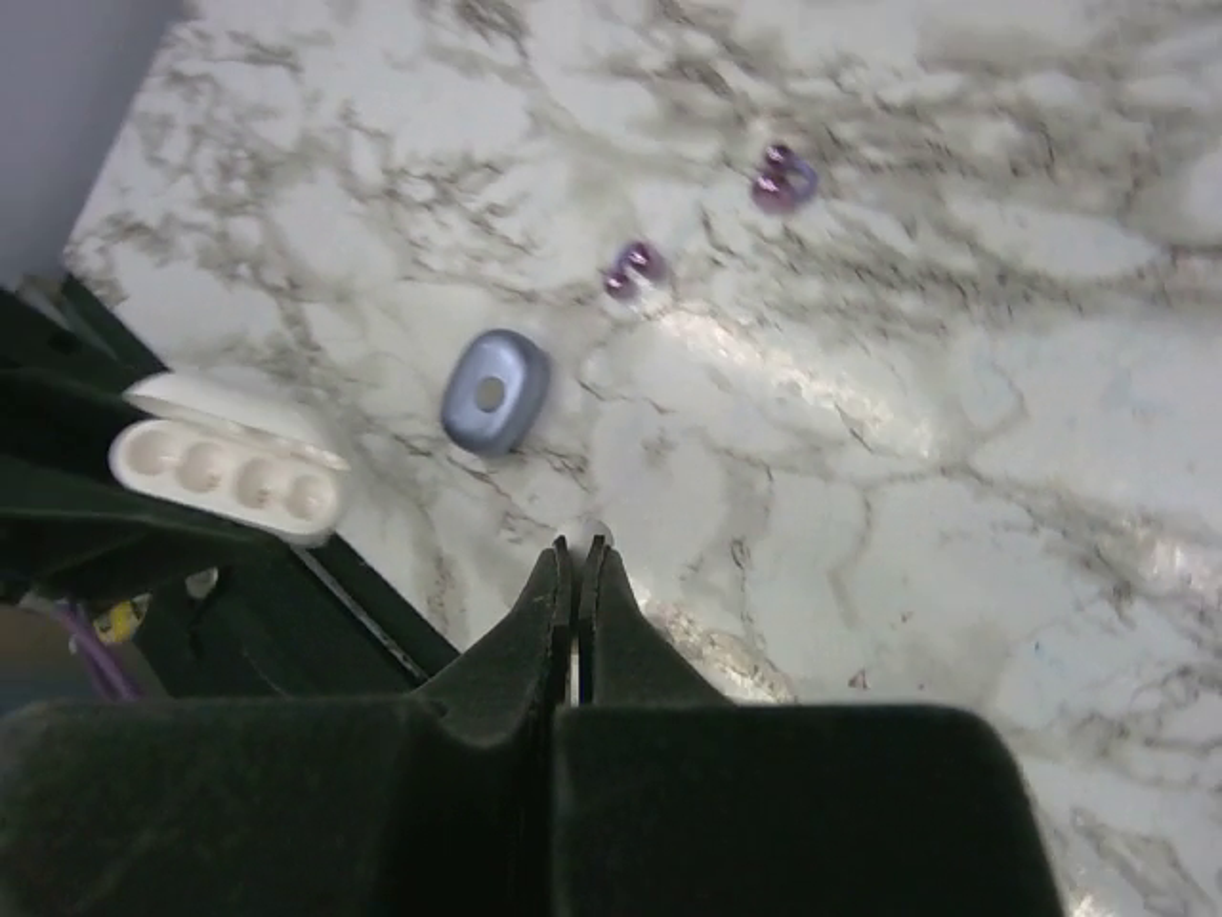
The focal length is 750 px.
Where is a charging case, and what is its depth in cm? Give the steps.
Position in the image: (239, 457)
Opposite edges: (137, 422), (344, 490)
Span in the image = sqrt((344 - 137)^2 + (490 - 422)^2) = 218 px
Real span: about 6.3 cm
Distance from the camera = focal length * real span / span in the image = 750 * 6.3 / 218 = 21.7 cm
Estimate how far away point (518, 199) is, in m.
0.404
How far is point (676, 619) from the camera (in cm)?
32.9
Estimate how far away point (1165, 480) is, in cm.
25.6
